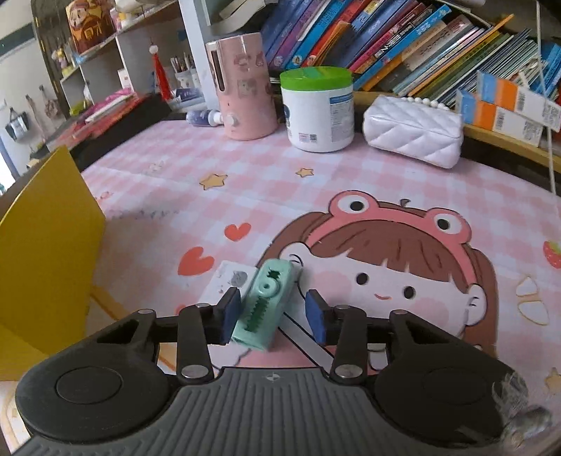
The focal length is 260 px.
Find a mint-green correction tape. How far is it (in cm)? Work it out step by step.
Pixel: (268, 302)
Edge pixels: (246, 294), (284, 310)
Span in the image = √((284 − 246)² + (310 − 294)²) = 41 px
Real span ≈ 2.7 cm
Distance from the camera = focal length × real span / span in the image = 260 × 2.7 / 41 = 17.1 cm
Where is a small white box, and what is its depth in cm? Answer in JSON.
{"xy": [224, 277], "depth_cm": 18.2}
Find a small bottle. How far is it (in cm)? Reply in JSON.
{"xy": [203, 118], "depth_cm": 44.6}
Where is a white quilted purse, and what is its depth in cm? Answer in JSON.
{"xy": [414, 132], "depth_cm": 24.3}
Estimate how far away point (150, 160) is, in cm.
40.1
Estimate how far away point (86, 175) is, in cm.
43.5
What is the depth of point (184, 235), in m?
0.24
